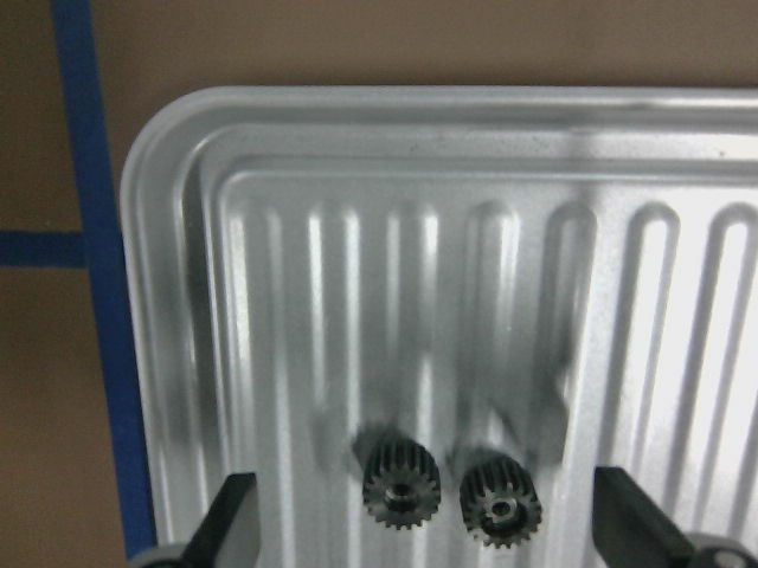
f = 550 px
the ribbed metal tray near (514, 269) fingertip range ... 6.7 centimetres
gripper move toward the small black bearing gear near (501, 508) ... 2.3 centimetres to the right, 0.7 centimetres down, 0.2 centimetres back
